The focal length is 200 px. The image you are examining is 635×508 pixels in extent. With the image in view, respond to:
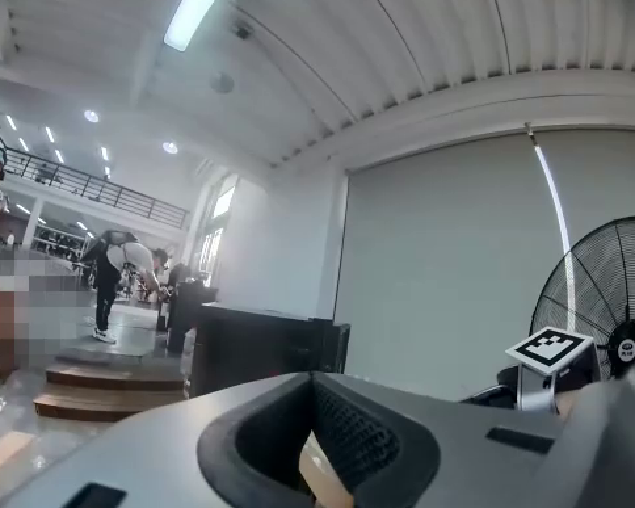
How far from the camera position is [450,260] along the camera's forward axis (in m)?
1.562

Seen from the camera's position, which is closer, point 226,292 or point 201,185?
point 226,292

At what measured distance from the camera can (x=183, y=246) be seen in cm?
605.8

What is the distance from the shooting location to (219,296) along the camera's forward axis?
333.1cm

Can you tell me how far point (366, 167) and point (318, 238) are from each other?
115.2cm

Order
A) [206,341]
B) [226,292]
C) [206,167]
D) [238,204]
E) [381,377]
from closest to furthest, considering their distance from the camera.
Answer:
[206,341], [381,377], [226,292], [238,204], [206,167]

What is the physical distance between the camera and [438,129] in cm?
177.0

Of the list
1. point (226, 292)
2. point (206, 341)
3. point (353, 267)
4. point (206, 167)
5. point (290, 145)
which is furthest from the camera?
point (206, 167)

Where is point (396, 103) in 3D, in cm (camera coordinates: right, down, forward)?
(87.6, -169.8, 189.1)

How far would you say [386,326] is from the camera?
1.723 m

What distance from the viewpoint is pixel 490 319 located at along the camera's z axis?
1225mm

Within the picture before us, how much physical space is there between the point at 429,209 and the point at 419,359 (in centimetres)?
140.3

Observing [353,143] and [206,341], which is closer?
[206,341]

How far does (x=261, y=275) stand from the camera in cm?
269.8

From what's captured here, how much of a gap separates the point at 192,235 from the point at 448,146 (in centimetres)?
686.7

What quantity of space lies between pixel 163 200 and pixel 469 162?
783.7 centimetres

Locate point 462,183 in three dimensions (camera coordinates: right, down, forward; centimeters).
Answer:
(139.7, -72.0, 166.5)

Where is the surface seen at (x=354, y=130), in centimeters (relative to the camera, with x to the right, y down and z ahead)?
(45.3, -150.6, 223.5)

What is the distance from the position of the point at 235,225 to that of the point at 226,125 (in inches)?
73.86

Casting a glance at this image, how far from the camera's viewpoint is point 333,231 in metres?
2.248

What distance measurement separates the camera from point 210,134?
2418mm

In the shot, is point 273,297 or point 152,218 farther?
point 152,218

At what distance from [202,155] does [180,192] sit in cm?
476.7
